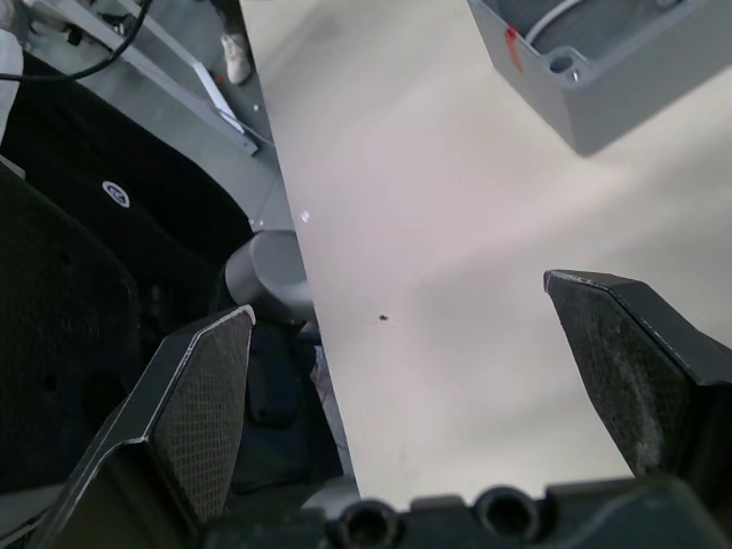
**Question:** How do pixel [219, 486] and pixel [619, 149] compare, which is closer to the camera?
1) pixel [219, 486]
2) pixel [619, 149]
**Answer:** 1

**Question:** Which is at a greater distance from the camera, pixel [627, 395] or pixel [56, 391]?
1) pixel [56, 391]
2) pixel [627, 395]
**Answer:** 1

**Question:** If I'm looking through this camera, how far away is pixel [396, 300]?
1) 40 cm
2) 20 cm
**Answer:** 2

**Question:** I'm trying to tell which is farther from the camera, pixel [275, 254] or pixel [511, 140].
1) pixel [275, 254]
2) pixel [511, 140]
**Answer:** 1

**Question:** Checking: how far is pixel [619, 149] from pixel [275, 254]?
1) 29 cm
2) 51 cm
3) 155 cm
4) 89 cm
**Answer:** 1

